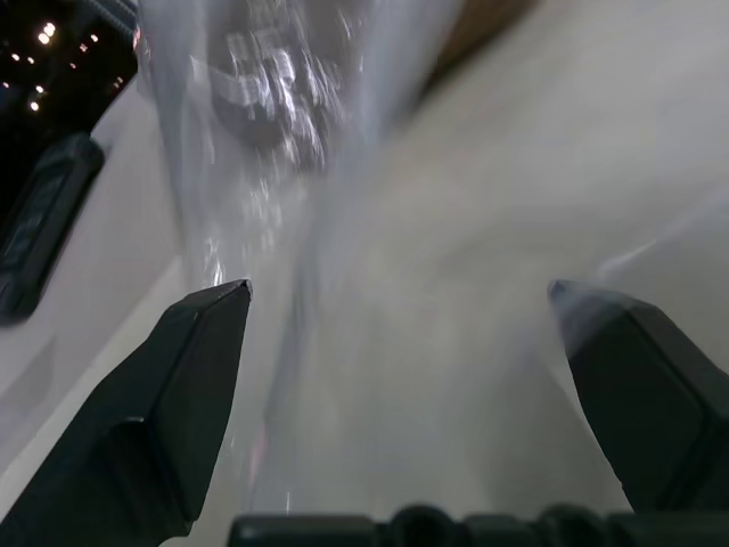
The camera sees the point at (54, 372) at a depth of 27 centimetres.
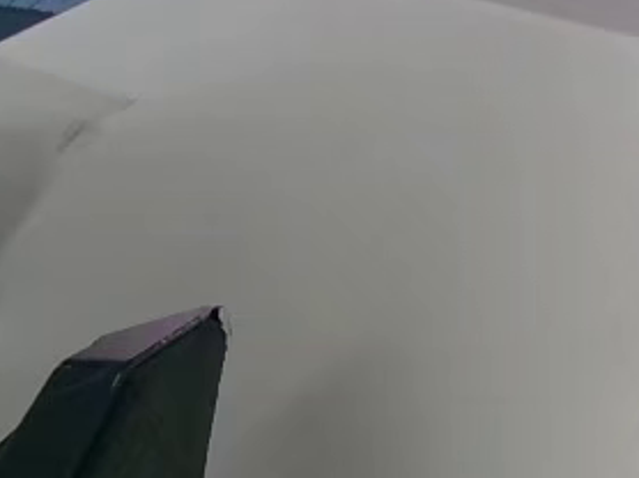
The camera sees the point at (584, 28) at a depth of 34 centimetres.
